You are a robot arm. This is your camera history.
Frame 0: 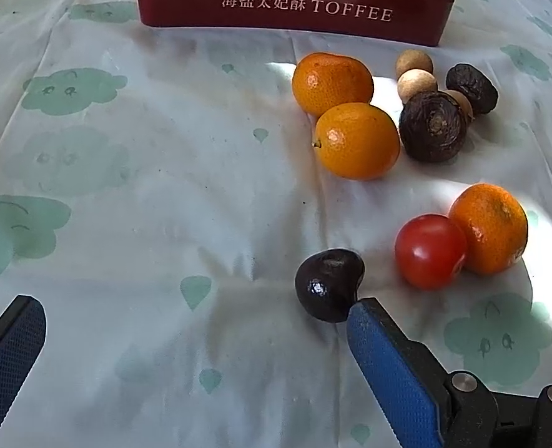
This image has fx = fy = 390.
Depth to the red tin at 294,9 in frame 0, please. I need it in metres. The range from the camera to the red tin at 294,9 in frame 0 is 0.230 metres.
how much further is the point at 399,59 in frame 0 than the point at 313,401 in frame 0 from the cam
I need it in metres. The point at 399,59 in frame 0 sits deeper in the scene than the point at 313,401 in frame 0, by 0.090 metres.
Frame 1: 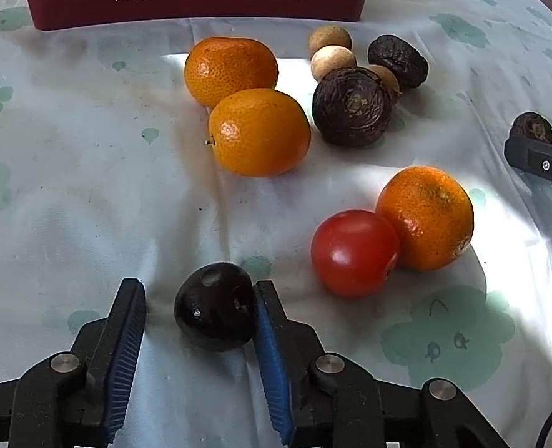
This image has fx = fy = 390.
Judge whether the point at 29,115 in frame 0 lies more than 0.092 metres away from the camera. yes
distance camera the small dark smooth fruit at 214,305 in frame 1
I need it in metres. In camera coordinates, the small dark smooth fruit at 214,305 in frame 1 has a depth of 0.108 metres.
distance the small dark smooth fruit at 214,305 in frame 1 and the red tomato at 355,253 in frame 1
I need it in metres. The real-world distance between the small dark smooth fruit at 214,305 in frame 1 and the red tomato at 355,253 in frame 1 is approximately 0.048 metres.
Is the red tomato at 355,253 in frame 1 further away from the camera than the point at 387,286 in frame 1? no
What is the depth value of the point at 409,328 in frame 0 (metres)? The camera sees the point at 409,328 in frame 0 at a depth of 0.149 metres.
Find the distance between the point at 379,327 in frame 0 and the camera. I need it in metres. Looking through the camera, the point at 379,327 in frame 0 is about 0.097 metres away.
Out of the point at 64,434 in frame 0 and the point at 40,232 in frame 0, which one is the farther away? As for the point at 64,434 in frame 0 and the point at 40,232 in frame 0, the farther away is the point at 40,232 in frame 0.
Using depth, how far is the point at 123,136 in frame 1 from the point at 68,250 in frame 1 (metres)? The real-world distance between the point at 123,136 in frame 1 and the point at 68,250 in frame 1 is approximately 0.058 metres.
